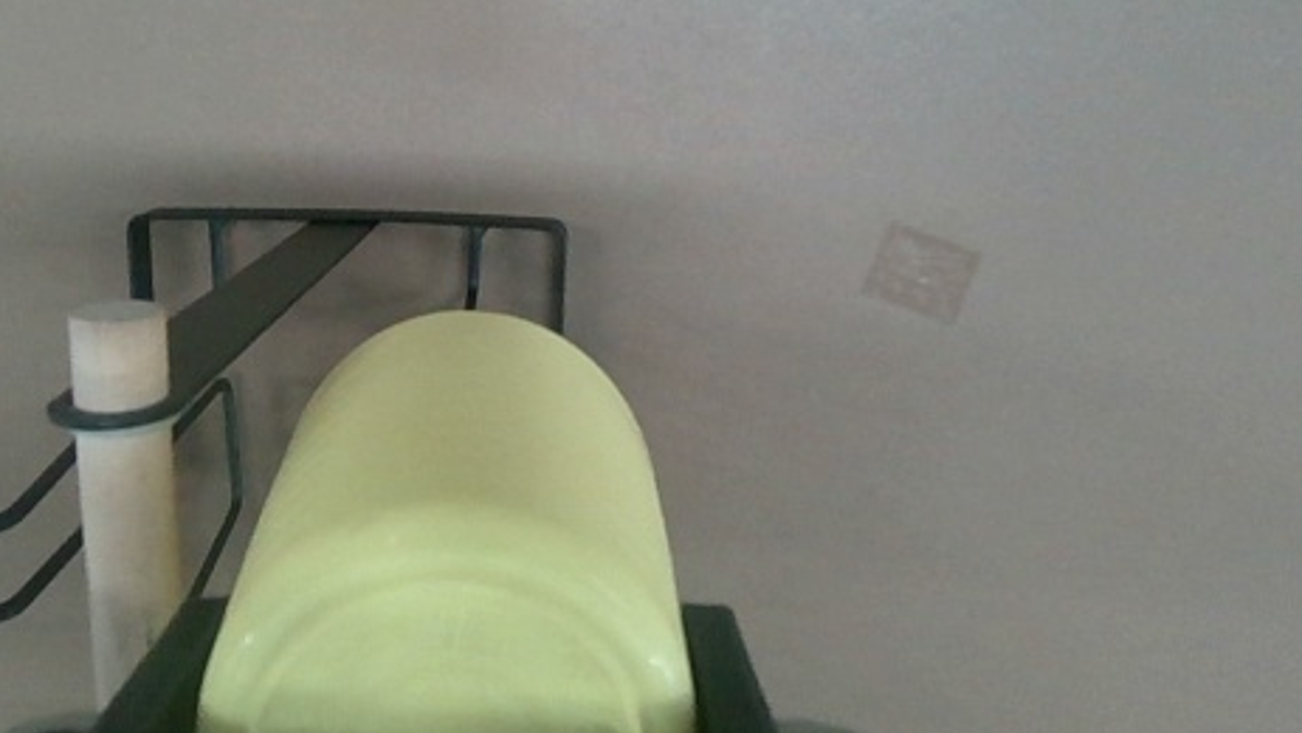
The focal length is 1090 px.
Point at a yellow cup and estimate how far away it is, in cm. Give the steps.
Location: (446, 706)
Edges: (226, 621), (677, 621)
Apparent span = 677 − 226 = 451 px
Physical span ≈ 5.2 cm
Depth = focal length × physical span ÷ apparent span = 1090 × 5.2 ÷ 451 = 12.6 cm
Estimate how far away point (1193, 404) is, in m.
0.33
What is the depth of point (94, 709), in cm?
37.0
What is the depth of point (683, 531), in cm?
34.7
